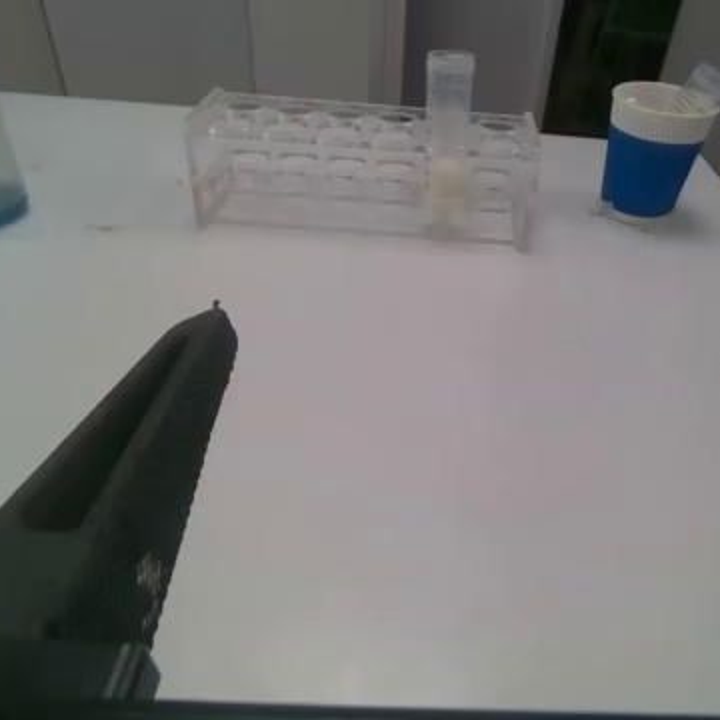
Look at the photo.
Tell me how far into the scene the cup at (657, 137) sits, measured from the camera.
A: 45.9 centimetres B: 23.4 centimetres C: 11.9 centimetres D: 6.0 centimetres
A: 45.9 centimetres
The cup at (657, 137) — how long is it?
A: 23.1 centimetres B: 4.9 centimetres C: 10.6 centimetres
C: 10.6 centimetres
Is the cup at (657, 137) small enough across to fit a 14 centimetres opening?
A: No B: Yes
B: Yes
